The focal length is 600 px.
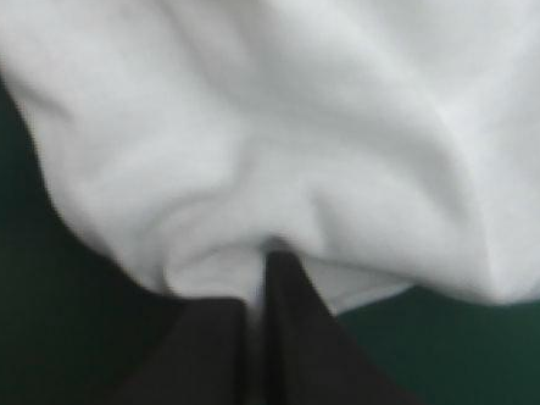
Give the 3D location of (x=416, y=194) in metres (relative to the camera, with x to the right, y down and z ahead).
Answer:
(0.027, -0.002, 0.114)

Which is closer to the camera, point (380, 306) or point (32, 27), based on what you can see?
point (32, 27)

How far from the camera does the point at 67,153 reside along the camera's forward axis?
3.96 inches

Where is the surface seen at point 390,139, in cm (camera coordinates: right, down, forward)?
(2.2, -1.1, 11.0)

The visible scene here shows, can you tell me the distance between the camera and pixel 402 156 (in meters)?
0.112

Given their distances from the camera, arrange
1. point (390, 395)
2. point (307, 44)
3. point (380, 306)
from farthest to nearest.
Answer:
point (380, 306) > point (307, 44) > point (390, 395)

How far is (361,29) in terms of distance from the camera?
102 mm

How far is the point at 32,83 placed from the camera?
3.78 inches

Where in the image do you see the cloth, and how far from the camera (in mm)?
[283, 86], 104 mm

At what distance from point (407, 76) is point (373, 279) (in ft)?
0.139

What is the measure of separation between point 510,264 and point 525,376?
0.145 feet

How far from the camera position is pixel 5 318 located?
4.64 inches

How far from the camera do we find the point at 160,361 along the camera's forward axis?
0.268ft

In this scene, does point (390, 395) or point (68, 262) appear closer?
point (390, 395)

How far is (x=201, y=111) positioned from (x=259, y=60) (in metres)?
0.014

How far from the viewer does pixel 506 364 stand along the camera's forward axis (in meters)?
0.147

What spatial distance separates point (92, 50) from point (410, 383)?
3.97 inches

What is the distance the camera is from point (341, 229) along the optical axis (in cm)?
11.2
